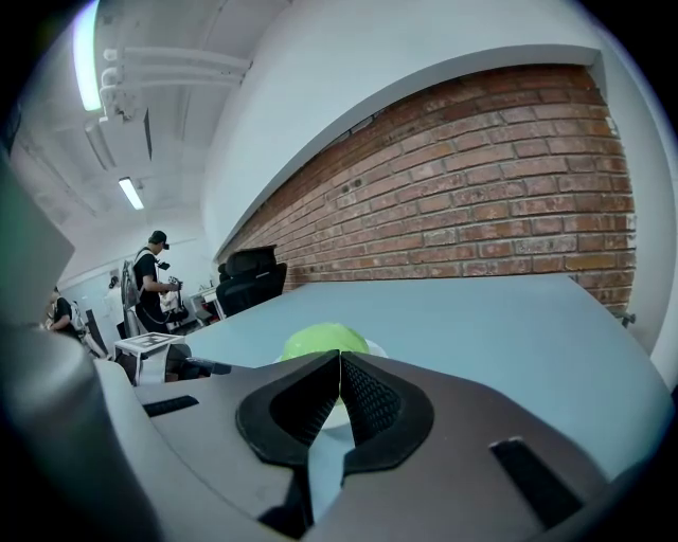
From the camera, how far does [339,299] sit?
57.6cm

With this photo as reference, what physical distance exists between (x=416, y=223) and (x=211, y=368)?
2.021 feet

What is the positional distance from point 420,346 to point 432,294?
219mm

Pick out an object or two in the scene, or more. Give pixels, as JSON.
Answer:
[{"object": "vegetable", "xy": [322, 342]}, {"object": "bowl", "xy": [376, 348]}]

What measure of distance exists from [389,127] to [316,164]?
40.4cm

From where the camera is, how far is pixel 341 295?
606mm

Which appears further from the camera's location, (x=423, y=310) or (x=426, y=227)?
(x=426, y=227)

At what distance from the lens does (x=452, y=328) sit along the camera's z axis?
256 millimetres

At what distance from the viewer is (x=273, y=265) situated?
936 millimetres

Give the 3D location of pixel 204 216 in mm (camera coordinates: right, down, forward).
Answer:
(-2859, -1188, 2673)

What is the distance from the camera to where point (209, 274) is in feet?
11.069

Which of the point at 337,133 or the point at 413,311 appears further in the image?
the point at 337,133

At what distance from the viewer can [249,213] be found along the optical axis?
121.5 centimetres

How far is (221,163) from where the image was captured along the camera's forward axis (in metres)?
1.340

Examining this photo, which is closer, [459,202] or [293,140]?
[459,202]

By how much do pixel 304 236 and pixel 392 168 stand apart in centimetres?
60.9

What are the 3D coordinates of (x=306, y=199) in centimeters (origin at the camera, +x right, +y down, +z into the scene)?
(-19.0, -41.0, 83.8)

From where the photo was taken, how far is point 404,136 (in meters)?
0.438
